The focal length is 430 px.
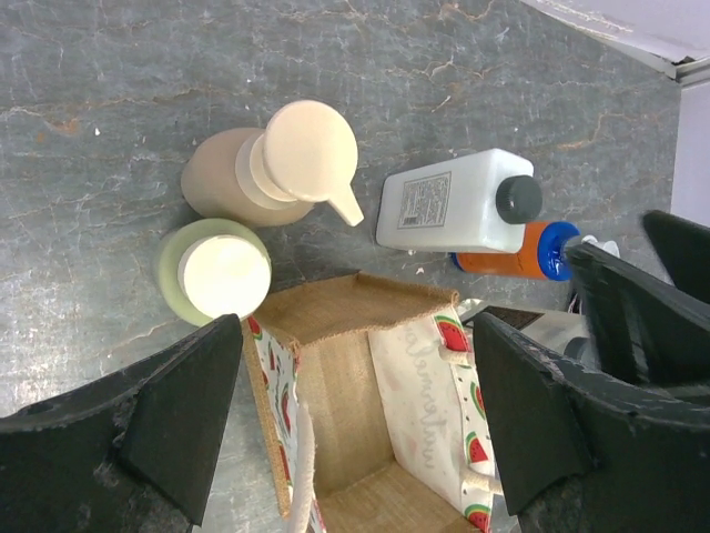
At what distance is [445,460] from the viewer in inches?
14.72

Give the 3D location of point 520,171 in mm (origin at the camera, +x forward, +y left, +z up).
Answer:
(328, -121, 71)

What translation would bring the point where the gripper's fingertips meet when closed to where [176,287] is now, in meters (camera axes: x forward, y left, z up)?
(0.098, 0.104, 0.007)

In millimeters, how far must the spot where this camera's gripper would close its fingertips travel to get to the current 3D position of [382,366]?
304

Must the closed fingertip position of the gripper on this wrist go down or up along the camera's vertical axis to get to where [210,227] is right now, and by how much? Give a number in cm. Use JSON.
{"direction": "up", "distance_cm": 4.3}

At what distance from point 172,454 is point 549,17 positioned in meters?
0.664

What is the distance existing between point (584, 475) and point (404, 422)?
0.370 metres

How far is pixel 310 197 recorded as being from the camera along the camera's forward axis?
8.16 inches

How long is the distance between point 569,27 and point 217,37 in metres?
0.476

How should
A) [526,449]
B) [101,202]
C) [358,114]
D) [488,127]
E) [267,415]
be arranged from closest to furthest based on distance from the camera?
[526,449]
[101,202]
[267,415]
[358,114]
[488,127]

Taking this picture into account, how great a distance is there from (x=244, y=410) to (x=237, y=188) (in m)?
0.236

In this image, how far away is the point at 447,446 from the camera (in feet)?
1.210

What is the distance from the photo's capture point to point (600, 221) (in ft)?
2.078

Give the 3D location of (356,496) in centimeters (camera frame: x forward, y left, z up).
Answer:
(43.3, 0.5, -23.3)

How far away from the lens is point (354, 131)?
44.1cm

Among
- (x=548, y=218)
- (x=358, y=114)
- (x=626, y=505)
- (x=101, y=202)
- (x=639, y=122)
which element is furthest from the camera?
(x=639, y=122)

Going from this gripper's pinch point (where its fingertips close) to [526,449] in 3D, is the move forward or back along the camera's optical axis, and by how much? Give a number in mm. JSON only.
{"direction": "back", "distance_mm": 49}

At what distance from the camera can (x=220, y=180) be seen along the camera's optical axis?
0.876 ft

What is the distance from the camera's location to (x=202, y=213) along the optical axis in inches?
13.46

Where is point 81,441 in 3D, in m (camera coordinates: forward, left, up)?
(0.064, 0.042, -0.026)

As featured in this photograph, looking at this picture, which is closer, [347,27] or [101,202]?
[101,202]

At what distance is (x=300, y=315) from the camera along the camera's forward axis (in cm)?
32.5

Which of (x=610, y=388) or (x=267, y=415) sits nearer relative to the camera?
(x=610, y=388)

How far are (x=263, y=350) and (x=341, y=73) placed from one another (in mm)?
278

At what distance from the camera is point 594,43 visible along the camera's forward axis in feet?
1.992

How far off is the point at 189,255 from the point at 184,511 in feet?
0.502
